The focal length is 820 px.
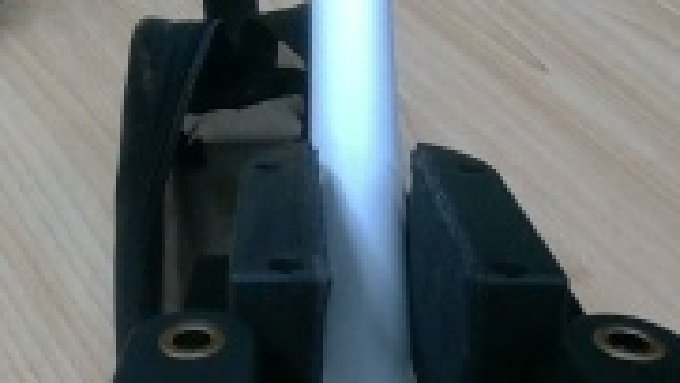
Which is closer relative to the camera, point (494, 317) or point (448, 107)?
point (494, 317)

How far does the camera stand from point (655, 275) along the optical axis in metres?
0.276

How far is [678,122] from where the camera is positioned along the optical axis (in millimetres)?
318

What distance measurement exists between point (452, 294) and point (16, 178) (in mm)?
240

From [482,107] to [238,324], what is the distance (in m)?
0.255

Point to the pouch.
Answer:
[170, 163]

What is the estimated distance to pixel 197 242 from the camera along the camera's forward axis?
27.1cm

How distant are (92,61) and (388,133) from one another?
23.3cm

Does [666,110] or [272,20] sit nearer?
[272,20]

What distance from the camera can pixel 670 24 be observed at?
35.1cm

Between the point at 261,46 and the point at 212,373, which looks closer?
the point at 212,373

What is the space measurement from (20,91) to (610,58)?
235 mm

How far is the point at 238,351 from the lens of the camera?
0.071 m

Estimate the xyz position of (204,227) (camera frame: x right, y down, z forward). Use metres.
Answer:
(-0.046, 0.012, 0.274)

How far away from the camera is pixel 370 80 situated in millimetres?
124

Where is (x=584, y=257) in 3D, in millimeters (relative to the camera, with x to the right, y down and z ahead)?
(81, 22, 278)

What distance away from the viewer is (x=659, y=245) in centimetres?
28.3

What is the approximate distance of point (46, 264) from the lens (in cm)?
26.5
